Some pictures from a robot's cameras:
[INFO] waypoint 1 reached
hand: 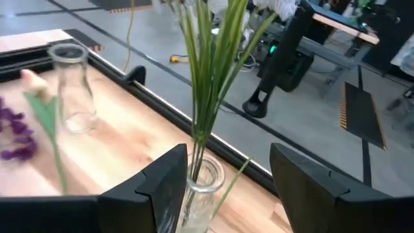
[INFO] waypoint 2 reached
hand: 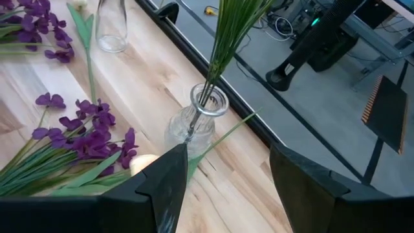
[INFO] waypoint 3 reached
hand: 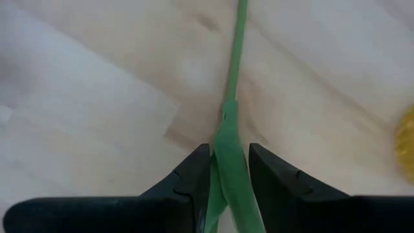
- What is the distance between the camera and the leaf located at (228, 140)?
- 0.11 m.
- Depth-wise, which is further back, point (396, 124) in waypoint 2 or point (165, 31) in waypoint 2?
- Point (396, 124) in waypoint 2.
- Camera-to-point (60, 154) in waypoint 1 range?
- 0.33 m.
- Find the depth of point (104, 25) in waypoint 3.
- 0.11 m.
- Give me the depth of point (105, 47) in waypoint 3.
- 0.11 m.
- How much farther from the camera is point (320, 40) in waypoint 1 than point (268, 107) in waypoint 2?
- 1.02 m.
